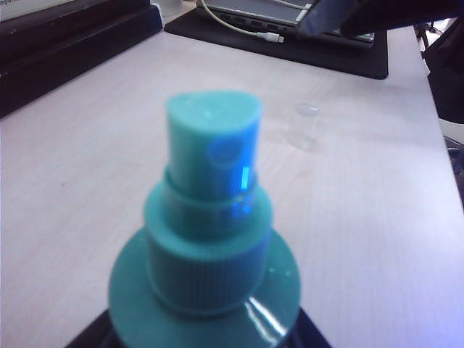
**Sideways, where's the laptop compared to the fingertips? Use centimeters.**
right by 3.0 centimetres

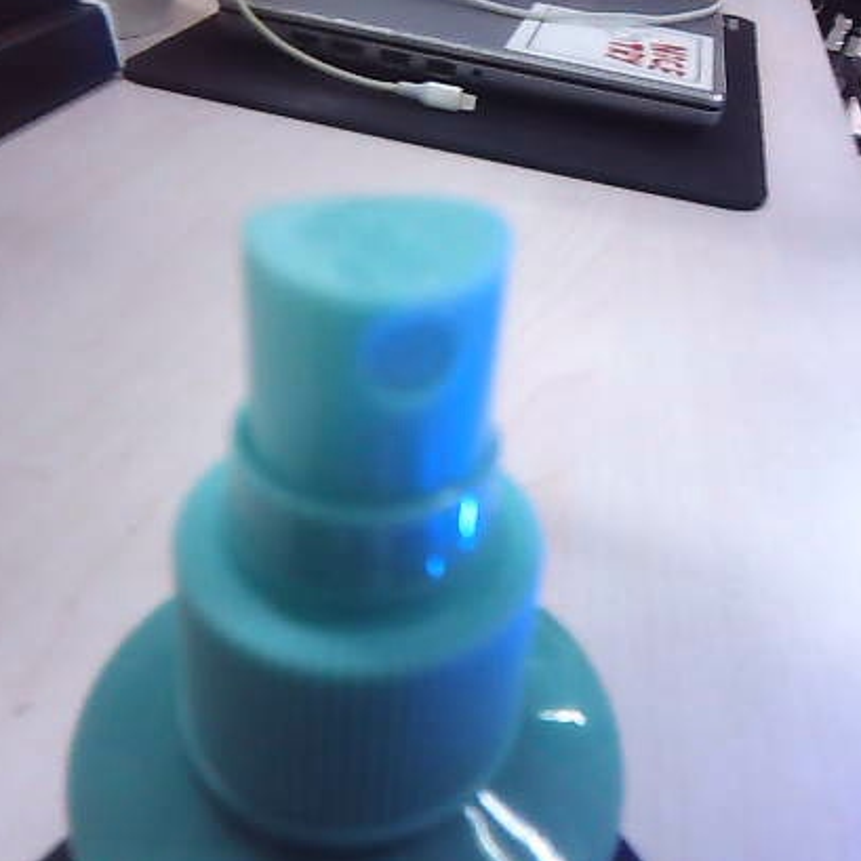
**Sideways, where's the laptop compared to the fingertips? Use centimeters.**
left by 3.9 centimetres

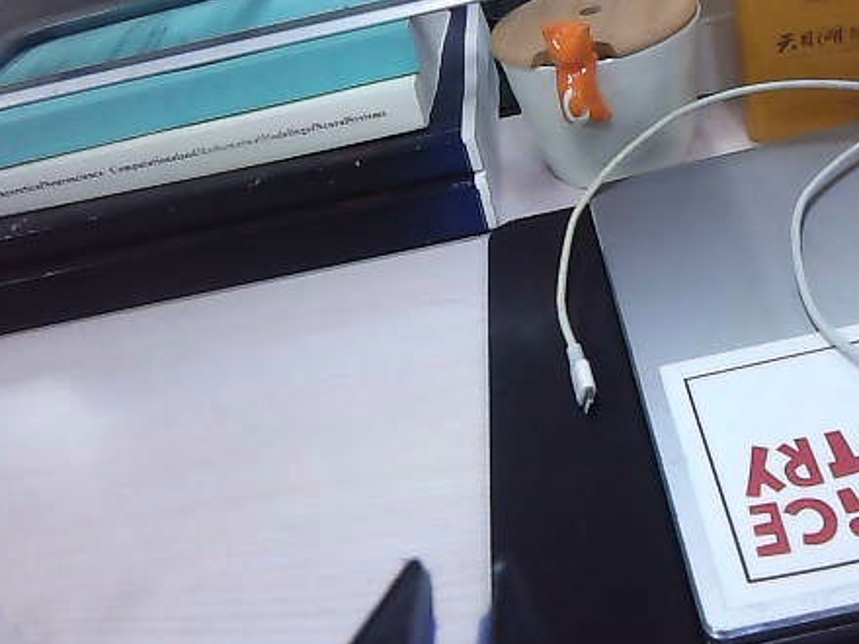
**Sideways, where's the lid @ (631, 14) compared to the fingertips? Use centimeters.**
right by 4.1 centimetres

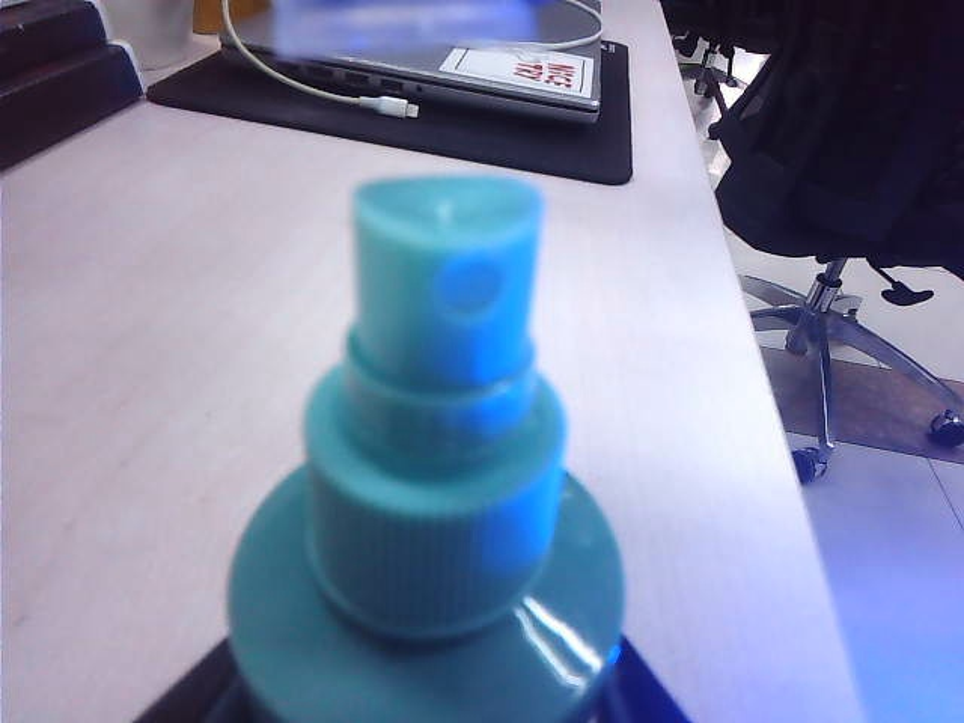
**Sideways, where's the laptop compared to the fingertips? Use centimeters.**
right by 3.4 centimetres

